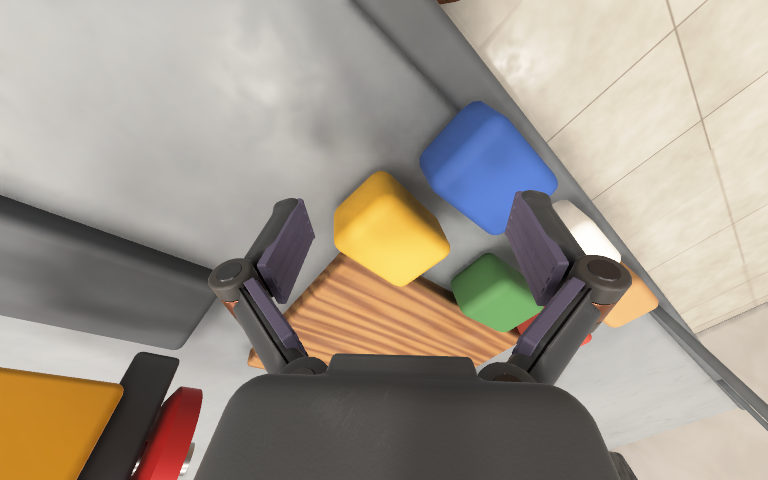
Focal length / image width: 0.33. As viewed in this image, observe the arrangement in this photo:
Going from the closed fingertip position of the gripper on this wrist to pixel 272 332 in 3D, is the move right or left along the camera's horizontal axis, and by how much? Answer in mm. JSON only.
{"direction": "left", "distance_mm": 43}

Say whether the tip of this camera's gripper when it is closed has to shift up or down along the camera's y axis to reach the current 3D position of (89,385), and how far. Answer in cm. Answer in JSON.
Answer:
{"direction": "down", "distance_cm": 10.2}

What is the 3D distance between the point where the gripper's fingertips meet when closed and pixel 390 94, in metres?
0.095

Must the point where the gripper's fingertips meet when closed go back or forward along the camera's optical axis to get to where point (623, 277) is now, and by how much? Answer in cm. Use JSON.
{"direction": "back", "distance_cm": 5.3}

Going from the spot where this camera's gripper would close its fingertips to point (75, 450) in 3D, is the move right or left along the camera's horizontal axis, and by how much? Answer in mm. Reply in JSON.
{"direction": "left", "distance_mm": 180}

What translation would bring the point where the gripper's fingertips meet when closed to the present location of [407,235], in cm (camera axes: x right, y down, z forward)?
(0.6, 0.9, 6.0)

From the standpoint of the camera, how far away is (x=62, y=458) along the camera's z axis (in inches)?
5.82

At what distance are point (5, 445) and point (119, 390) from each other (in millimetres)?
45

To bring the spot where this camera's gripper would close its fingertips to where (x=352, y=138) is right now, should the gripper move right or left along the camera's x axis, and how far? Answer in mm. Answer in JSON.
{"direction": "left", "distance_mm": 33}

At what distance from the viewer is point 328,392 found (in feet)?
0.174

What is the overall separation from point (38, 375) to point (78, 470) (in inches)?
2.33

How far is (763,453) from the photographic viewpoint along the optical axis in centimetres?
219.7

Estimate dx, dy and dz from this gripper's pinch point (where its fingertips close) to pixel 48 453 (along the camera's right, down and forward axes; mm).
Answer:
(-187, 125, 11)

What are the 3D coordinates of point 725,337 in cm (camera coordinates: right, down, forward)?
(318.8, 91.0, 259.0)

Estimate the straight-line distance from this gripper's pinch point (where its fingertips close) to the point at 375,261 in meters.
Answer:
0.079

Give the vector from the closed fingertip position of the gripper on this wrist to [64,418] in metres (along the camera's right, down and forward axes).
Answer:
(-0.191, 0.113, 0.021)

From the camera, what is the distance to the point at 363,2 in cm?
14.4

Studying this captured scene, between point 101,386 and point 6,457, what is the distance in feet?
0.136

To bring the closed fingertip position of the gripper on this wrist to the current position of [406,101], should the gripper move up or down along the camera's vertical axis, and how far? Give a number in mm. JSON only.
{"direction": "up", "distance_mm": 80}

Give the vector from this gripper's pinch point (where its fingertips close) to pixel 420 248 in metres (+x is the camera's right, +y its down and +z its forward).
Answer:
(0.016, 0.019, 0.070)
